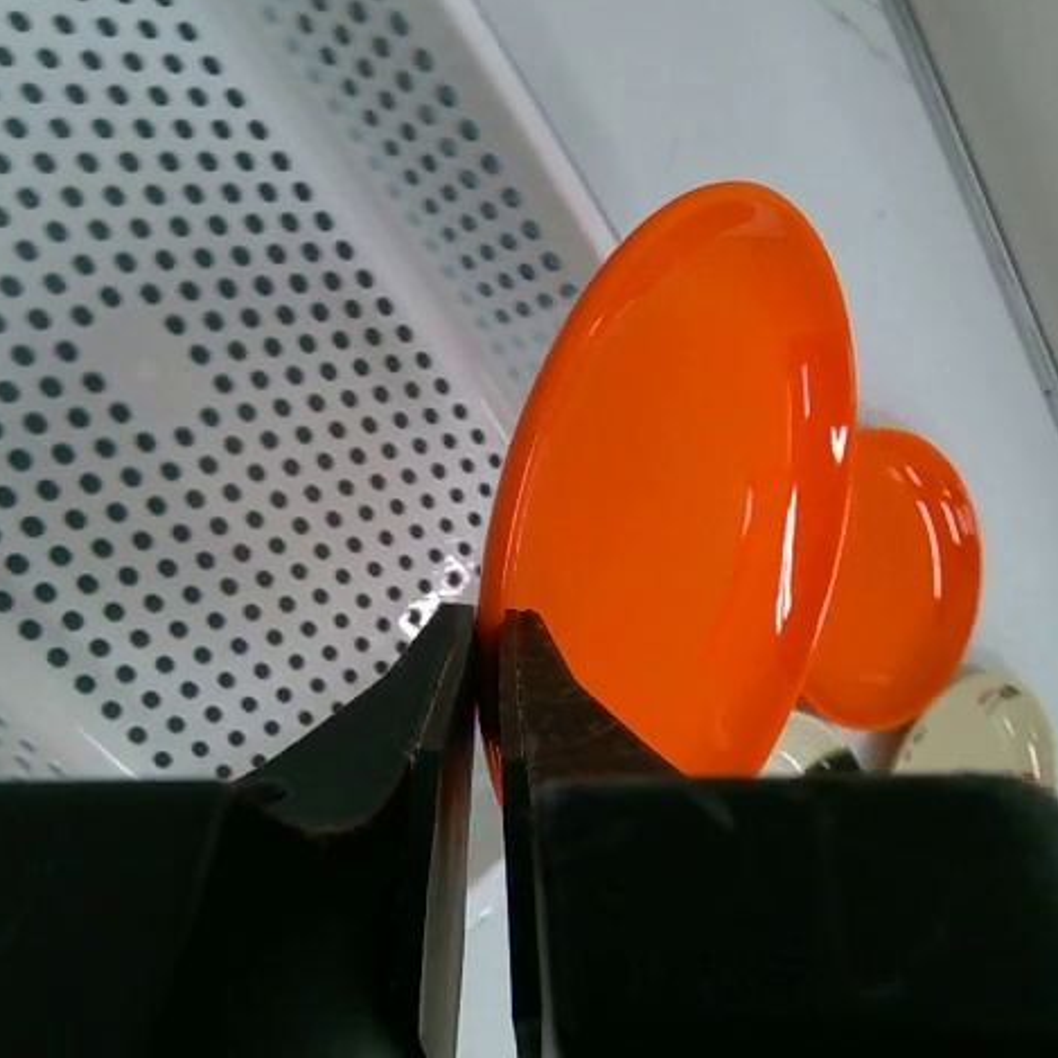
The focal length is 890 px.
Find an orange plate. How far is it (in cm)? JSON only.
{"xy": [901, 619], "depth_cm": 45.8}
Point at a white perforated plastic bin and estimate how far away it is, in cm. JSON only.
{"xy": [188, 274], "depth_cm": 29.1}
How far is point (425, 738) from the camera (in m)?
0.090
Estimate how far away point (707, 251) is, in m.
0.165
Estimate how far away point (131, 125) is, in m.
0.281
